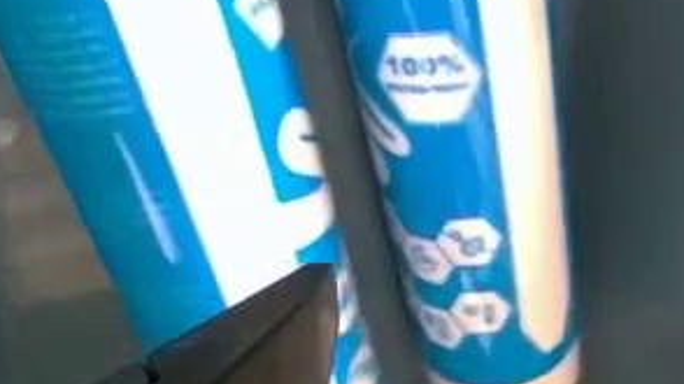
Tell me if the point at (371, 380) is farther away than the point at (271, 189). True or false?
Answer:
True.
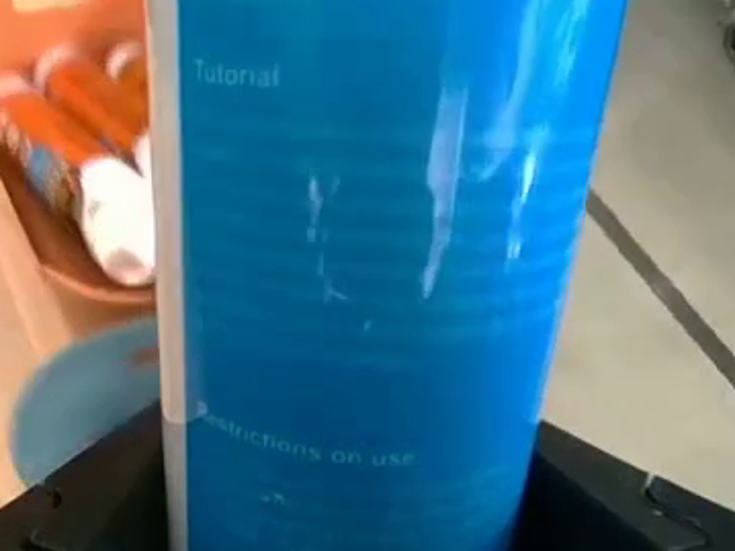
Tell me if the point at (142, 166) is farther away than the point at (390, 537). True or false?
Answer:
True.
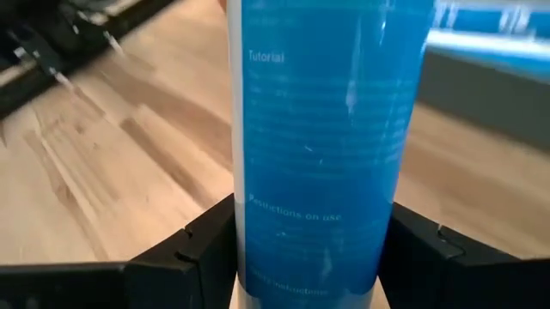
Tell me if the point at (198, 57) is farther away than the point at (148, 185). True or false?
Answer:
True.
